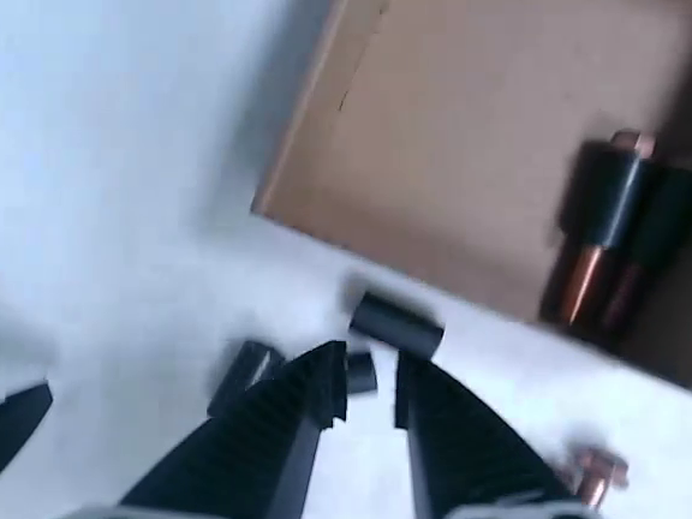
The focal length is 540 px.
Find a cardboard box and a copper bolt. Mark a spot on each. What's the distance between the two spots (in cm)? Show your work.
Cardboard box: at (448, 109), depth ≈ 20.8 cm
Copper bolt: at (606, 469), depth ≈ 20.3 cm
Gap in the image plane ≈ 14.8 cm
Depth gap = 20.8 - 20.3 = 0.5 cm
Straight-line distance = √(gap in the image plane² + depth gap²) = √(14.8² + 0.5²) = 14.8 cm
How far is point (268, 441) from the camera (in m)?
0.10
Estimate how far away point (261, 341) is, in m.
0.22
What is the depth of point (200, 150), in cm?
21.4
